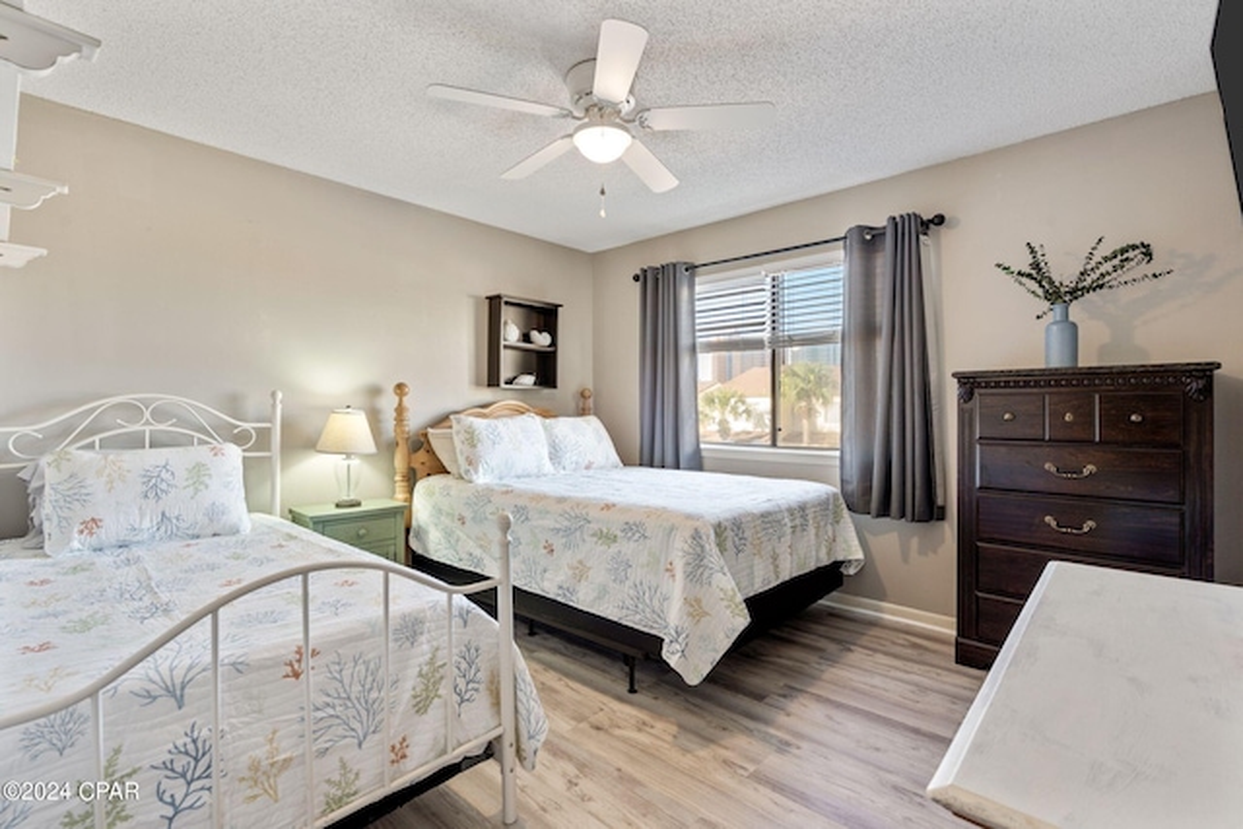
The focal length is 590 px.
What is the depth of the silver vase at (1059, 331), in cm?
252.7
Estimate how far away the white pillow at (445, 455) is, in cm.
360.0
